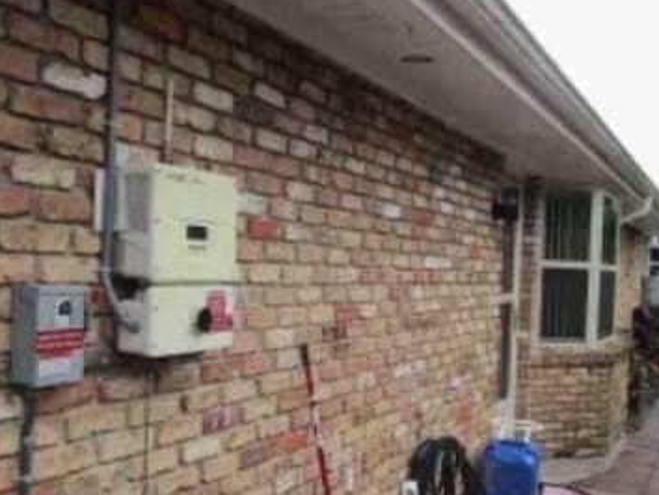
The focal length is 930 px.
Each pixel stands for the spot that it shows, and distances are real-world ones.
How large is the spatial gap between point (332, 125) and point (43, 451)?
208 centimetres

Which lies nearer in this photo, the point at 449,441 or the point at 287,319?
the point at 287,319

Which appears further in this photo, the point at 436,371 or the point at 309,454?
the point at 436,371

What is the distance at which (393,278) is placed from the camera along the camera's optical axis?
4788mm

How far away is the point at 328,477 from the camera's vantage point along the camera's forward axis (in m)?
3.97

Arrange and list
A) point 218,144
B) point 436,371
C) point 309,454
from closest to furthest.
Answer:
point 218,144 → point 309,454 → point 436,371

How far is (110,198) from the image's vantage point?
2575 mm

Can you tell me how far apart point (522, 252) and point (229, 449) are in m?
5.88

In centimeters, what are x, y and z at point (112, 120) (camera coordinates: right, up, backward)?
(-60, 35, -258)

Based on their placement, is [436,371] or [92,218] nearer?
[92,218]

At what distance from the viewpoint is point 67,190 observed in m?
2.45

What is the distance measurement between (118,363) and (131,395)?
0.38 feet

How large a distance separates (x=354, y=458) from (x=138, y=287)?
203 centimetres

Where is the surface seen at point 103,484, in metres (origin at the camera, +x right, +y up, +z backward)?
(-0.63, -0.67, -2.59)

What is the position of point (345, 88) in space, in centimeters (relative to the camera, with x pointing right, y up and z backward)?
(7, 71, -416)

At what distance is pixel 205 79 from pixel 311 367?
136 cm

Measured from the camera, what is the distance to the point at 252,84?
3.34 meters

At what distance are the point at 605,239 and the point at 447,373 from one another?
14.9ft

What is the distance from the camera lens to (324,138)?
12.9 ft

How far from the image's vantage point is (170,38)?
9.42 ft

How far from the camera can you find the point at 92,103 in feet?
8.31

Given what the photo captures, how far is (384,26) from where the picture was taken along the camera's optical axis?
3517 mm

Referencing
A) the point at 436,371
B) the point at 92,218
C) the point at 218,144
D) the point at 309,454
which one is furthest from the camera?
the point at 436,371
